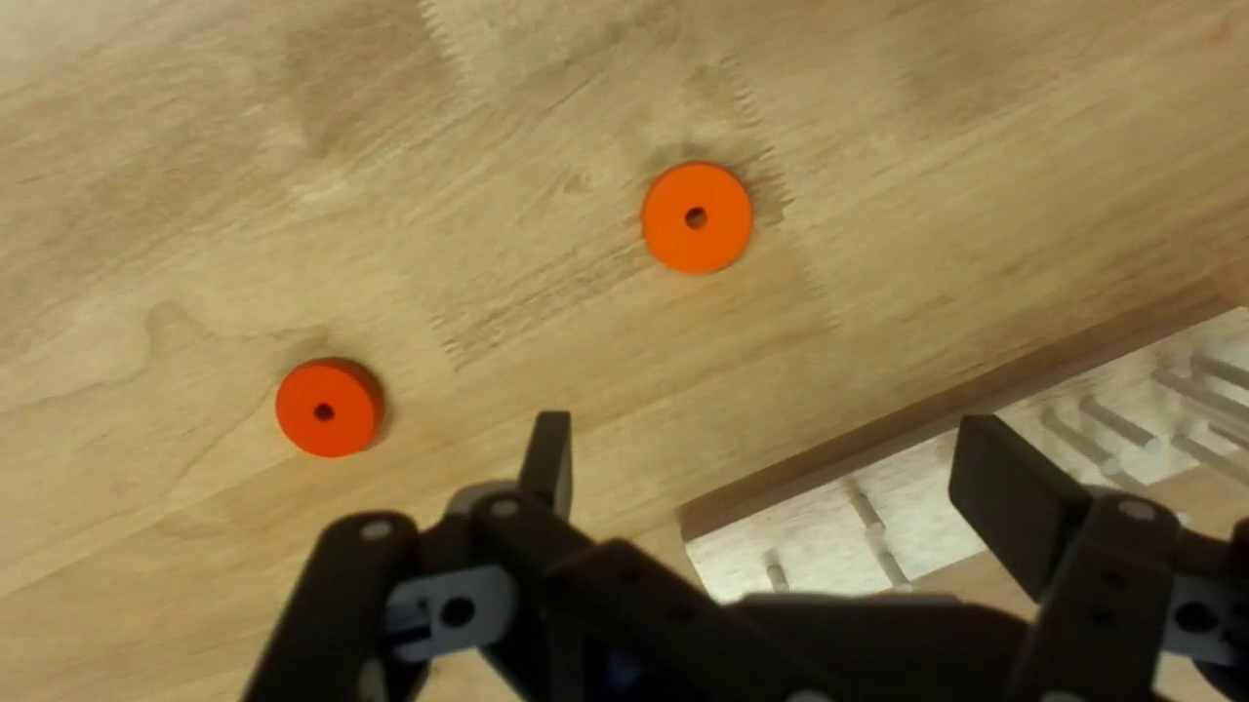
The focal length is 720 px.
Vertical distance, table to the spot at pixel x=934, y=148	0 cm
